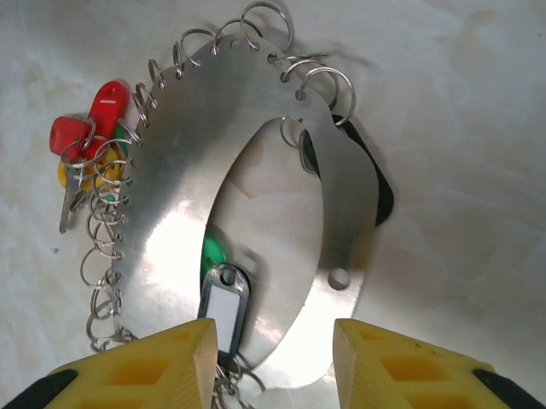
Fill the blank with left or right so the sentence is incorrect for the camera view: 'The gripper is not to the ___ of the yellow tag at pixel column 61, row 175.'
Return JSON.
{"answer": "right"}

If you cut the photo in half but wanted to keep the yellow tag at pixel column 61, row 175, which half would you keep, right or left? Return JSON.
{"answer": "left"}

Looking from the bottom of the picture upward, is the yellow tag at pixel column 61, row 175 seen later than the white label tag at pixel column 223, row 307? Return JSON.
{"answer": "yes"}

